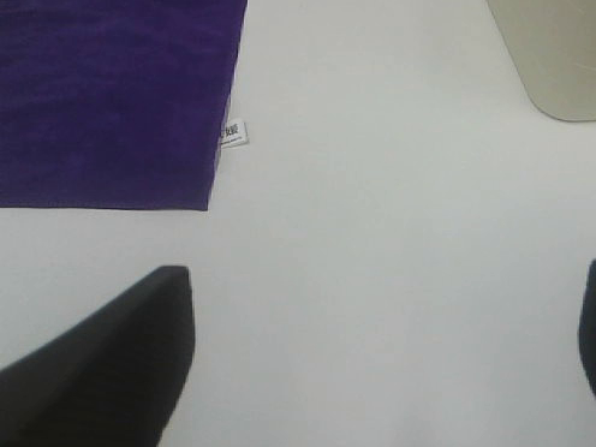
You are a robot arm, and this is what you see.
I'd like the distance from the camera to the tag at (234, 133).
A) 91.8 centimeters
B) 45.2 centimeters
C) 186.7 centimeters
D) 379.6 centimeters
B
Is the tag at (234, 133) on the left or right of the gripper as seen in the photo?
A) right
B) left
B
